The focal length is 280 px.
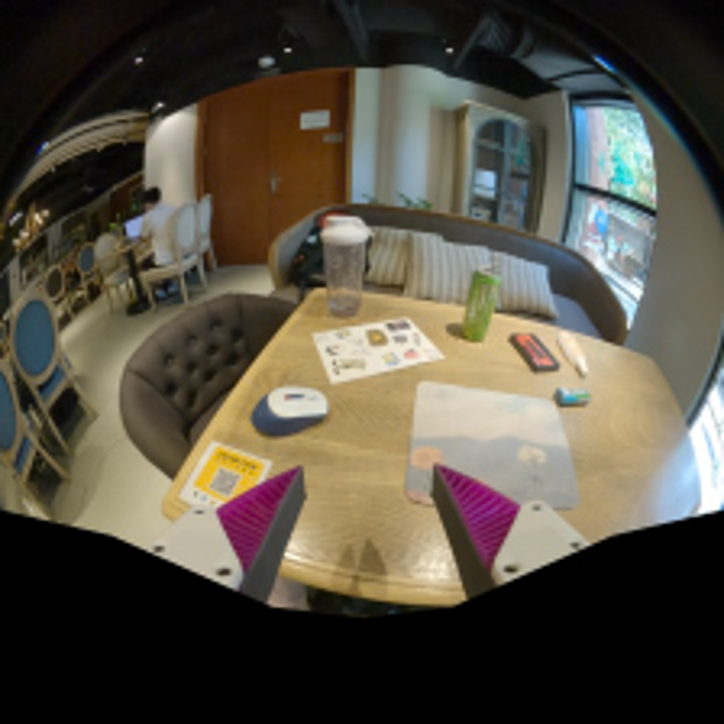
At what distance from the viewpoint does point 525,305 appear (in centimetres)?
114.5

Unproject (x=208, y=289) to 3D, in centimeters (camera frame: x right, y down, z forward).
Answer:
(-161.6, -75.9, 258.6)

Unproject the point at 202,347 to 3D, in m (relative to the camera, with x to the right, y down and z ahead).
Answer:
(-0.475, -0.042, 0.741)

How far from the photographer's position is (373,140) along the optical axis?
2.24 metres

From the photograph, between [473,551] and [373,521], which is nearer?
[473,551]

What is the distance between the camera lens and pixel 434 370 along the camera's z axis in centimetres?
48.6

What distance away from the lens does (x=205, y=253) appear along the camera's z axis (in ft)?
9.74

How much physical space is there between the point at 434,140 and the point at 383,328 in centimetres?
274.0

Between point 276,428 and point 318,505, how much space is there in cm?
12.2

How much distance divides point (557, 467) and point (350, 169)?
3027mm

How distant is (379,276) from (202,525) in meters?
1.35

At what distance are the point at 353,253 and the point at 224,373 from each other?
1.846 feet

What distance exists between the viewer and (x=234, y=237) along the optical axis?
3003mm

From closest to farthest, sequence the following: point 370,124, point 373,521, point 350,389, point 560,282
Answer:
1. point 373,521
2. point 350,389
3. point 560,282
4. point 370,124

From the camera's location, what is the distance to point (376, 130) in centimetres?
217.1

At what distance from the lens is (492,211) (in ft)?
7.23

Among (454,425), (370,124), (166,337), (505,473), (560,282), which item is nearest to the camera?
(505,473)

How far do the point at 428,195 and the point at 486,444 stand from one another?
286.4cm

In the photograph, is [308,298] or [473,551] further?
[308,298]

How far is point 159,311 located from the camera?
2245 millimetres

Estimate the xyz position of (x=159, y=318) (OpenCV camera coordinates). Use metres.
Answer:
(-1.917, -0.409, 2.145)

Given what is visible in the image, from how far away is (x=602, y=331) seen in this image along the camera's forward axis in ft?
3.33
